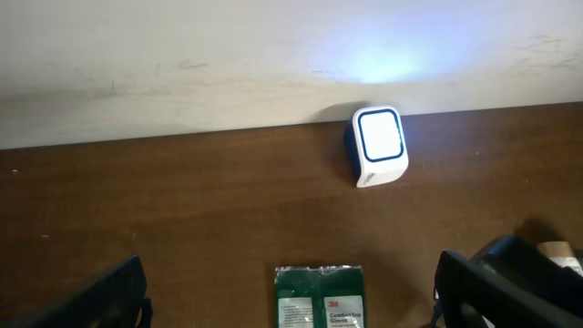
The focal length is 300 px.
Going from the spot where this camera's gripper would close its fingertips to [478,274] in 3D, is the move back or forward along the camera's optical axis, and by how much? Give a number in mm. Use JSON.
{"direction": "back", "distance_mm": 20}

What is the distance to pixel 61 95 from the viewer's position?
1.301 feet

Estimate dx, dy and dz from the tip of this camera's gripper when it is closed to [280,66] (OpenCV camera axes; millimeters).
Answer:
(-18, -174, 322)

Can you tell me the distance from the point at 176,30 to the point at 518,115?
0.723 meters

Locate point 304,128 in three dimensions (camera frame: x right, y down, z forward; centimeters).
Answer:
(2.2, -7.3, 57.6)

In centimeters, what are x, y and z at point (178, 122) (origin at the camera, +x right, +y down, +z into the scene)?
(-19.8, -7.4, 50.6)

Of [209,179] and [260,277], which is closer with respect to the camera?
[260,277]

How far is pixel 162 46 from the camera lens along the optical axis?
35.1cm

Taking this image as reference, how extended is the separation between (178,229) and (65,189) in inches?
7.77

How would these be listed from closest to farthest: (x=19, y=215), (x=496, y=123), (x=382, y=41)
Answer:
(x=382, y=41), (x=19, y=215), (x=496, y=123)

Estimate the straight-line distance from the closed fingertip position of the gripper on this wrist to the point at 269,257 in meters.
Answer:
0.395

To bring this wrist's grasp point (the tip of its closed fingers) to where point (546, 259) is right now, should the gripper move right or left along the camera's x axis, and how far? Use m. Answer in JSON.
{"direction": "right", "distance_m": 0.243}

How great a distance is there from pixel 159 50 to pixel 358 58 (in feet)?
0.876

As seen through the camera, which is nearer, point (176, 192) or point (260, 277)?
point (260, 277)

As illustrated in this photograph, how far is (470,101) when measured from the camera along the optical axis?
2.011 ft

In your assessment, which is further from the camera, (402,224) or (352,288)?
(402,224)

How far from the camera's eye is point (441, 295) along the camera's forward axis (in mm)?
92

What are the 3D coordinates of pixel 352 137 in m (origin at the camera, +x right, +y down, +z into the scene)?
(0.101, -0.049, 0.514)

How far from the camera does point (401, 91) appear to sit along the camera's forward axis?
1.741 ft

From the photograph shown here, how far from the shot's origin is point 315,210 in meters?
0.513

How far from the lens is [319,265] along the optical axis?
0.477 metres

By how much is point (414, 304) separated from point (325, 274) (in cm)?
15.1

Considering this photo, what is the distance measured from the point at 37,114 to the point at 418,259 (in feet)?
2.080

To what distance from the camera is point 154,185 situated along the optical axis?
1.622ft

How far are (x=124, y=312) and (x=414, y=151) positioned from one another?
1.918 ft

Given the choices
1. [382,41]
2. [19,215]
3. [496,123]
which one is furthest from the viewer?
[496,123]

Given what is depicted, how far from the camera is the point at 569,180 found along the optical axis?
1.993 feet
